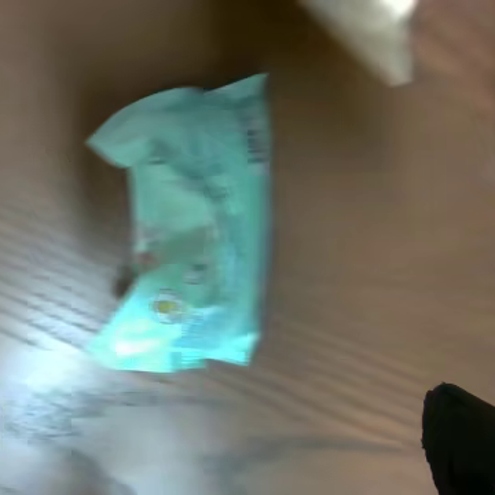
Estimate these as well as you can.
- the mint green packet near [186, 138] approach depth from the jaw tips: 94 mm.
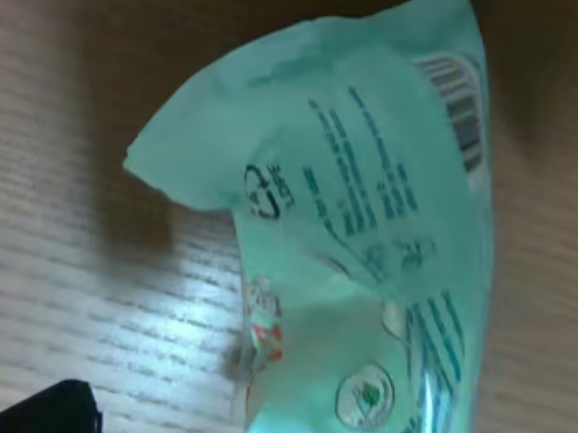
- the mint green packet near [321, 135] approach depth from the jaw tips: 18 mm.
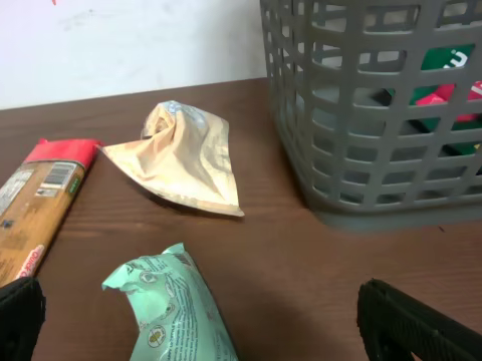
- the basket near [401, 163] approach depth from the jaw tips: 146 mm.
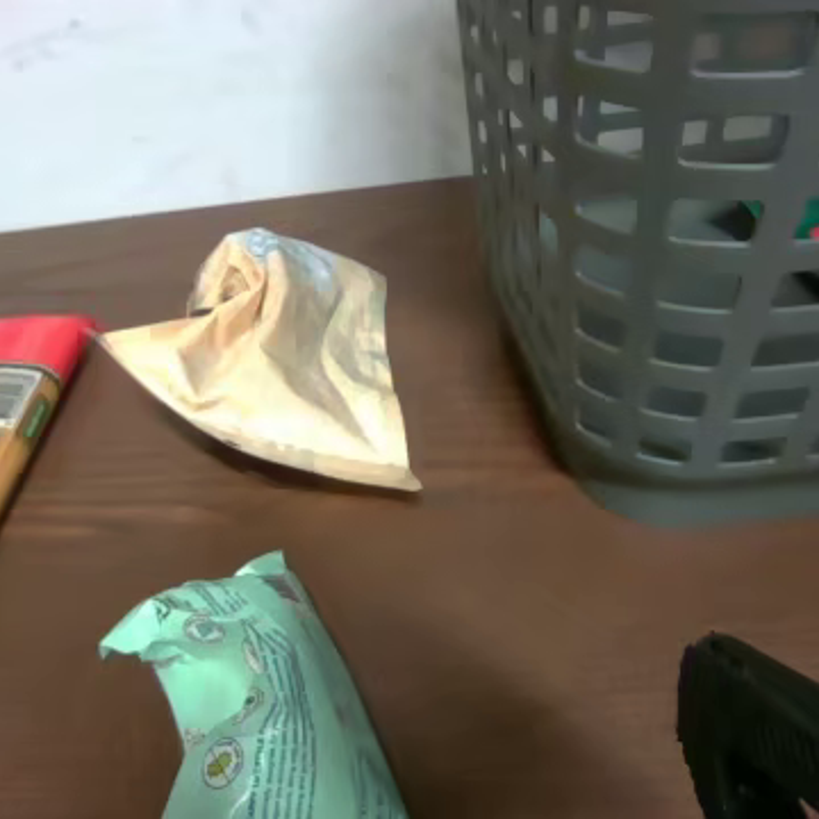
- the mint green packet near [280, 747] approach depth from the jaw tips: 67 mm.
